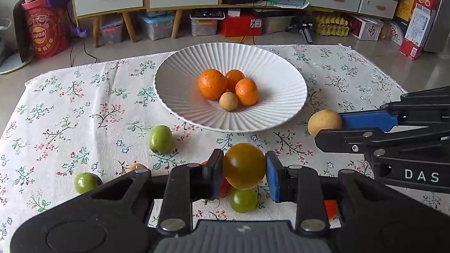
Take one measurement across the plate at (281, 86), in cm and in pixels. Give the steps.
True span ≈ 20.1 cm
Edges: (154, 82), (306, 93)
Apparent span = √((306 - 154)² + (93 - 82)²) = 152 px
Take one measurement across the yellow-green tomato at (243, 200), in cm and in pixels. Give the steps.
True span ≈ 2.6 cm
Edges: (229, 200), (257, 200)
Apparent span = 257 - 229 = 28 px
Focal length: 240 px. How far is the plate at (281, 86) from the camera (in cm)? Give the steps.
Depth = focal length · true span / apparent span = 240 · 20.1 / 152 = 31.7 cm
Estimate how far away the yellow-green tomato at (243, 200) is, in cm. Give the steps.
Depth = focal length · true span / apparent span = 240 · 2.6 / 28 = 22.3 cm
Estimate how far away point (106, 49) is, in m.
1.071
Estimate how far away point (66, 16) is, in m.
0.966
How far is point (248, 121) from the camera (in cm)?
27.6
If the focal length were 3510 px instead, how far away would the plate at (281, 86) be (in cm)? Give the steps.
Depth = focal length · true span / apparent span = 3510 · 20.1 / 152 = 464.2 cm
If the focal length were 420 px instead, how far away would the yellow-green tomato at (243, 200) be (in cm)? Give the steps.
Depth = focal length · true span / apparent span = 420 · 2.6 / 28 = 39.0 cm
